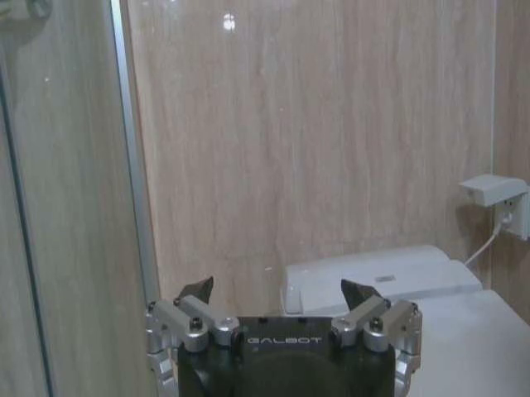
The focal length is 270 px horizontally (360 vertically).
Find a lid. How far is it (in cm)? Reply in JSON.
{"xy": [411, 273], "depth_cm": 59.2}
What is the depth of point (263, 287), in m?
0.820
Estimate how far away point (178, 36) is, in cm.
75.1
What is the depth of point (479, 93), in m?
0.802
